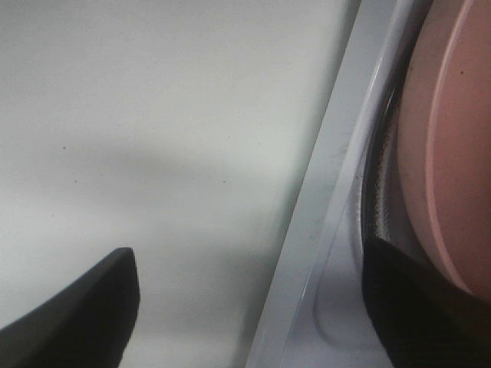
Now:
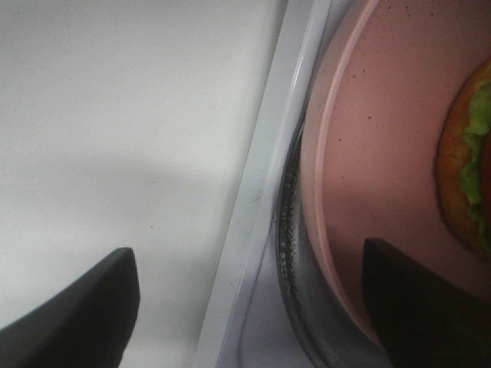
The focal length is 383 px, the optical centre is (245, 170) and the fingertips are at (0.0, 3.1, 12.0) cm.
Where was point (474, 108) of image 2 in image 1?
out of view
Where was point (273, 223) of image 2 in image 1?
[358, 176]
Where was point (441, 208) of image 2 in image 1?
out of view
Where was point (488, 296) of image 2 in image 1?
out of view
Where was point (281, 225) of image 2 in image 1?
[367, 177]
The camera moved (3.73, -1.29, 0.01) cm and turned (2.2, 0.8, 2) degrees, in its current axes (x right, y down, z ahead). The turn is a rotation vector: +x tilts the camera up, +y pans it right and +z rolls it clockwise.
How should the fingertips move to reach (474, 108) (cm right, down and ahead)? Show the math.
Match in image 1: out of view, so can't triangulate
Depth by eye ≈ 15.6 cm
Right of the camera = (x - centre x) × depth / focal length = (474 - 245) × 15.6 / 383 = 9.3 cm
Down from the camera = (y - centre y) × depth / focal length = (108 - 170) × 15.6 / 383 = -2.5 cm
Offset = (right, down, depth) - fingertips = (9.3, -2.5, 15.6) - (0.0, 3.1, 12.0) = (9.3, -5.6, 3.6) cm
Is that point where the fingertips would close? no
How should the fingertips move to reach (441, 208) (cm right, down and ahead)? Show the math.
Match in image 1: out of view, so can't triangulate
Depth by eye ≈ 18.5 cm
Right of the camera = (x - centre x) × depth / focal length = (441 - 245) × 18.5 / 383 = 9.5 cm
Down from the camera = (y - centre y) × depth / focal length = (208 - 170) × 18.5 / 383 = 1.8 cm
Offset = (right, down, depth) - fingertips = (9.5, 1.8, 18.5) - (0.0, 3.1, 12.0) = (9.5, -1.3, 6.5) cm
Is that point where the fingertips would close? no
